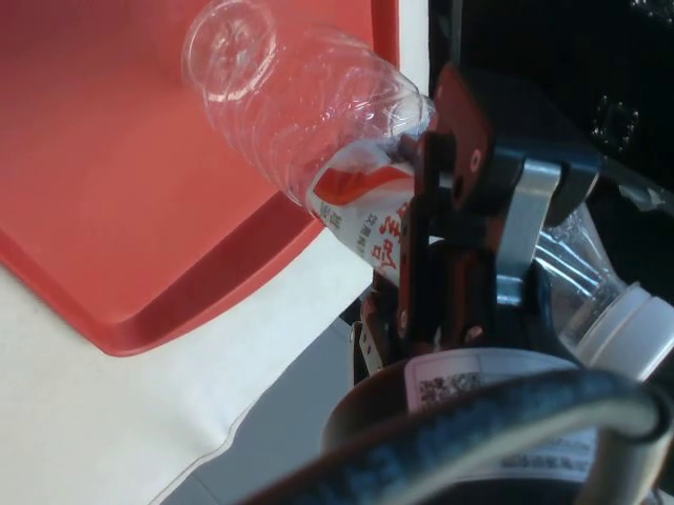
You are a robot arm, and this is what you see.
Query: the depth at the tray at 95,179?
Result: 29.6 cm
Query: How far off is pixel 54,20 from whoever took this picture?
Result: 24.0 cm
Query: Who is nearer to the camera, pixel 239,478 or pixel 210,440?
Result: Pixel 210,440
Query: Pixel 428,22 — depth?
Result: 43.5 cm
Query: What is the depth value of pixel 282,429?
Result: 116.5 cm
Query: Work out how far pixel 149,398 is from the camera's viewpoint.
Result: 44.0 cm
